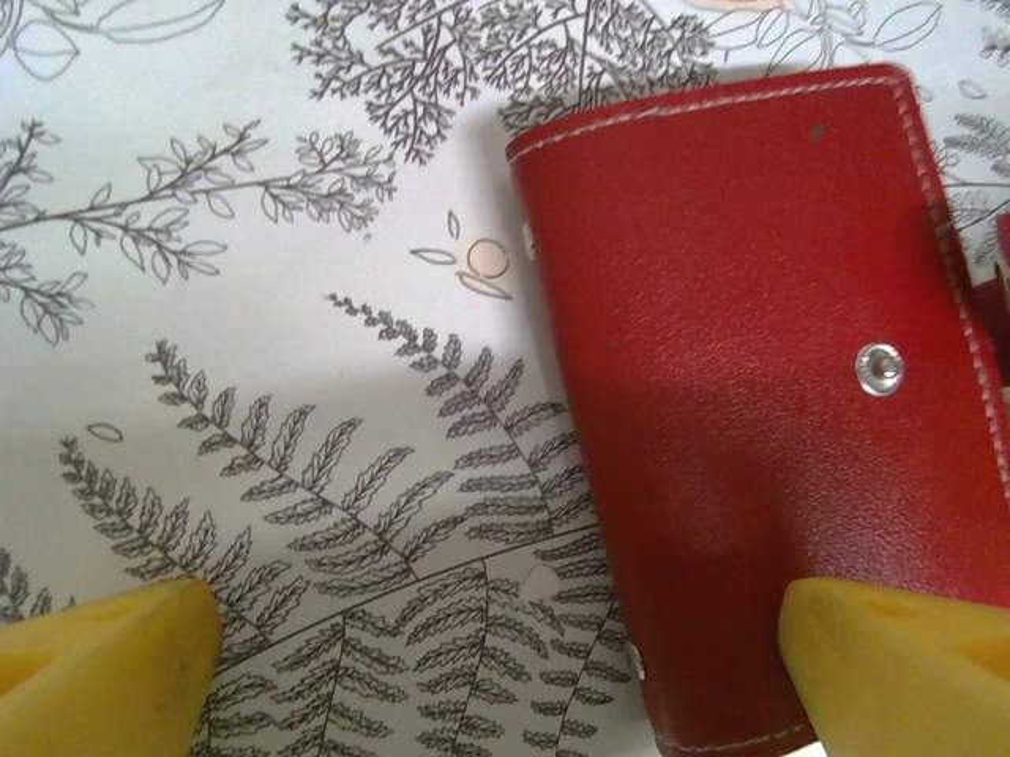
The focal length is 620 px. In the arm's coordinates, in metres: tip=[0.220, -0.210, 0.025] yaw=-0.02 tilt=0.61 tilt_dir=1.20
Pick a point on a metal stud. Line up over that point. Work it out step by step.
Metal stud: pixel (878, 361)
Going straight down, the gripper lands at: (504, 587)
Offset right in the image ≈ 0.059 m
Offset up in the image ≈ 0.037 m
Image right, in the arm's axes = (cos(yaw), sin(yaw)) = (cos(-0.02), sin(-0.02)) = (1.000, -0.020)
Image up, in the arm's axes = (-sin(yaw), cos(yaw)) = (0.020, 1.000)
Move = offset right · image right + offset up · image up = 0.059 · (1.000, -0.020) + 0.037 · (0.020, 1.000) = (0.060, 0.036) m
New position = tip + move = (0.220, -0.210) + (0.060, 0.036) = (0.280, -0.174) m
Distance to move = √(0.060² + 0.036²) = 0.070 m
Lined up to begin with (within 0.02 m)? 0.070 ≥ 0.02, so no
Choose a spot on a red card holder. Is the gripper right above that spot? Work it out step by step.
Red card holder: pixel (780, 374)
Going straight down, the gripper lands at: (504, 587)
Offset right in the image ≈ 0.042 m
Offset up in the image ≈ 0.035 m
Image right, in the arm's axes = (cos(yaw), sin(yaw)) = (cos(-0.02), sin(-0.02)) = (1.000, -0.020)
Image up, in the arm's axes = (-sin(yaw), cos(yaw)) = (0.020, 1.000)
Move = offset right · image right + offset up · image up = 0.042 · (1.000, -0.020) + 0.035 · (0.020, 1.000) = (0.043, 0.034) m
New position = tip + move = (0.220, -0.210) + (0.043, 0.034) = (0.263, -0.176) m
Distance to move = √(0.043² + 0.034²) = 0.055 m
Lined up (within 0.02 m)? 0.055 ≥ 0.02, so no
